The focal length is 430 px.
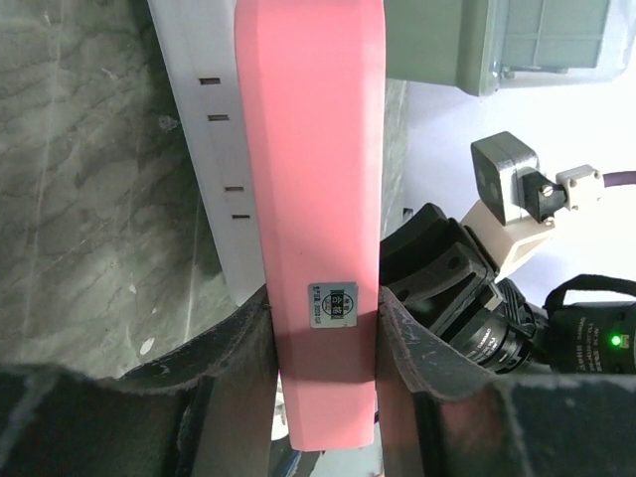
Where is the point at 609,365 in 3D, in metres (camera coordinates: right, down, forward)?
(0.156, 0.068, 0.217)

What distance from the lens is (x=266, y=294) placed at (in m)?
0.127

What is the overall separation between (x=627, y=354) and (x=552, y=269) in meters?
0.499

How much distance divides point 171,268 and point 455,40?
269 mm

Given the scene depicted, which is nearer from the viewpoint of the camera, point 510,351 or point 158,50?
point 158,50

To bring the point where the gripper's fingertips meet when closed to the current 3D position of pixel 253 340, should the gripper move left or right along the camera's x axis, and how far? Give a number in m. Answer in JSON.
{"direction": "left", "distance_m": 0.019}

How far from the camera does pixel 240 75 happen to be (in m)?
0.091

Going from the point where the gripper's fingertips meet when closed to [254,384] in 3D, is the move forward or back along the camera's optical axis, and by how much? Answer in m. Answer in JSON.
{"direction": "back", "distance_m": 0.048}

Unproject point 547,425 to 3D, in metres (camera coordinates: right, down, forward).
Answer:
(0.017, 0.014, 0.031)

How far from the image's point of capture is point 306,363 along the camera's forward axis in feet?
0.423

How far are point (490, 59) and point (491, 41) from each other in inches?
0.49

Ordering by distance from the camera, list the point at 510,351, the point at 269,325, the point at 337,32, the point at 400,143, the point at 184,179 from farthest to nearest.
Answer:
the point at 400,143 → the point at 510,351 → the point at 184,179 → the point at 269,325 → the point at 337,32

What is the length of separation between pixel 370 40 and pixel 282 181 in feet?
0.117

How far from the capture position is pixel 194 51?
155mm

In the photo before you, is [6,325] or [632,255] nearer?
[6,325]

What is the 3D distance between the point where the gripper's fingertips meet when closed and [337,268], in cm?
3.9

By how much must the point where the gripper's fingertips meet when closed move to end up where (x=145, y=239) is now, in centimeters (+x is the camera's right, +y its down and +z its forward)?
(-7.5, -1.8, 3.1)

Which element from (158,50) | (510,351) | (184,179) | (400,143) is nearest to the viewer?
(158,50)

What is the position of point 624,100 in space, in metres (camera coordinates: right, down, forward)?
(0.404, -0.182, 0.533)

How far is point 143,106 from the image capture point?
0.556 feet

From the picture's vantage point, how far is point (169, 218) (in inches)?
7.53

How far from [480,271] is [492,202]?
43 millimetres

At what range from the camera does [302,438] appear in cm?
14.7

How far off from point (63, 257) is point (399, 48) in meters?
0.300

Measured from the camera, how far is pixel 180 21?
0.148 m

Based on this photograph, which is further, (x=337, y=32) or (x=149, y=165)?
(x=149, y=165)

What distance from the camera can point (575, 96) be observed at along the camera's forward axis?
0.554 meters
